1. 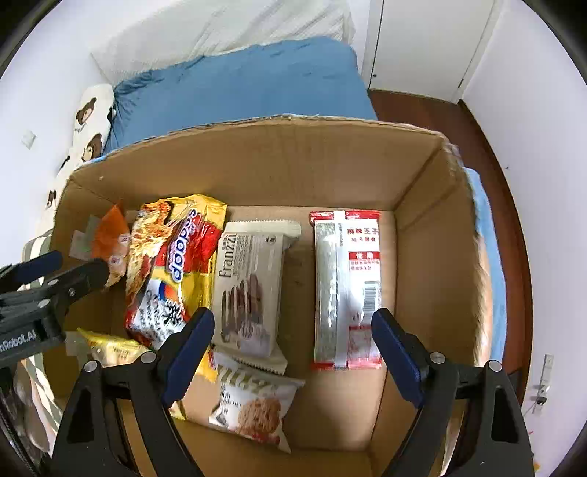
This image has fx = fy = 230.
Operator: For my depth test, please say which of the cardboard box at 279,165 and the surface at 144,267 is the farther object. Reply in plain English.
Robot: I think the surface at 144,267.
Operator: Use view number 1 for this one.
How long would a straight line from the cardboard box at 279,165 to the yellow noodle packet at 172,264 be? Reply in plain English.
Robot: roughly 4.6 inches
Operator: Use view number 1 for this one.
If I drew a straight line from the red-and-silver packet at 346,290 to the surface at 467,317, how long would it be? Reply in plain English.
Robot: I get 4.0 inches.
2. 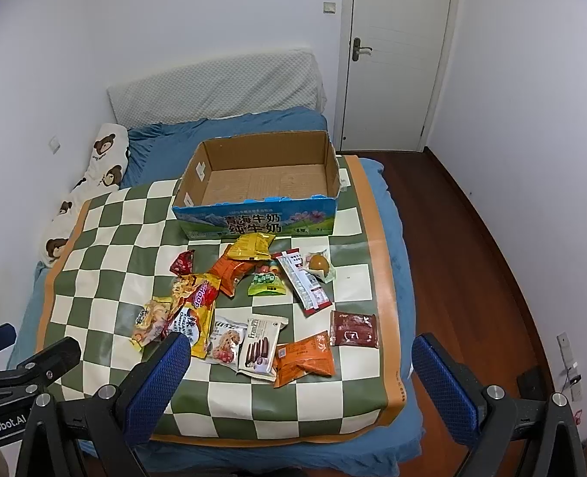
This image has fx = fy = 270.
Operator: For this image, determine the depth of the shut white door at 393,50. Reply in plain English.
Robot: The shut white door at 393,50 sits about 60.3 inches away.
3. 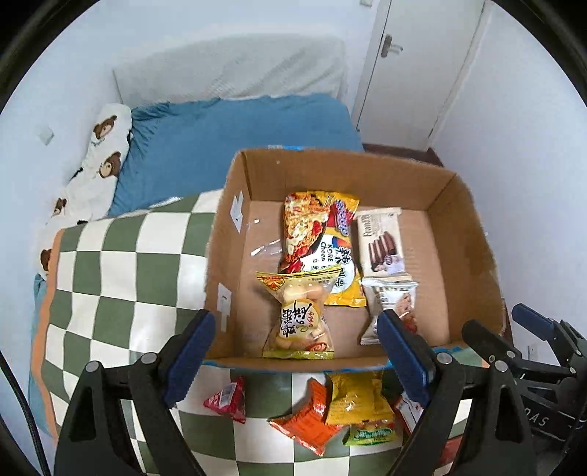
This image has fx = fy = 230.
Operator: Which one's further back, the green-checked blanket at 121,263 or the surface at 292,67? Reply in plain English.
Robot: The surface at 292,67 is the farther one.
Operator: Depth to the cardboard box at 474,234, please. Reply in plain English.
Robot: Its depth is about 9.9 inches.
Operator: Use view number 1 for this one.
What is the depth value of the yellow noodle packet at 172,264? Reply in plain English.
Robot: Roughly 6.6 inches.
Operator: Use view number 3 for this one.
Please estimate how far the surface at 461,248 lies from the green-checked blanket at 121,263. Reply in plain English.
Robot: Straight line: 20.5 inches.
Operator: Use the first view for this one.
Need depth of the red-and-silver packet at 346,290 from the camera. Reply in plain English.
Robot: Looks like 6.9 inches.
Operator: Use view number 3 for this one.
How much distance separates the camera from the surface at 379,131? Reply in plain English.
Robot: About 66.1 inches from the camera.
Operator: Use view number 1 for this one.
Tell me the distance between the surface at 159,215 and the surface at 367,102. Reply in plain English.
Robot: Around 33.1 inches.
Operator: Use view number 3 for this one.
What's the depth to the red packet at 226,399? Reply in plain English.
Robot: Estimated at 8.7 inches.
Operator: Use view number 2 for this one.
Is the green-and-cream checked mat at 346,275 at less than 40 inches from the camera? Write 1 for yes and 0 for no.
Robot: 1
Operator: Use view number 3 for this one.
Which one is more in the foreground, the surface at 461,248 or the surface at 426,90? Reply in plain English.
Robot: I'd say the surface at 461,248.
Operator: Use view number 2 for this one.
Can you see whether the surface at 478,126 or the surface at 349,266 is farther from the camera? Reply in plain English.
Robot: The surface at 478,126 is farther.
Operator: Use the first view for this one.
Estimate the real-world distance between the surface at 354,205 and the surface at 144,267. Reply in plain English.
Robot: 7.8 inches
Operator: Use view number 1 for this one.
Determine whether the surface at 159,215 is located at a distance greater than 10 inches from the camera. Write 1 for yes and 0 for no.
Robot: 0
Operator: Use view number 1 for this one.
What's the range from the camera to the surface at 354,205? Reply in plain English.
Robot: Looks like 7.6 inches.
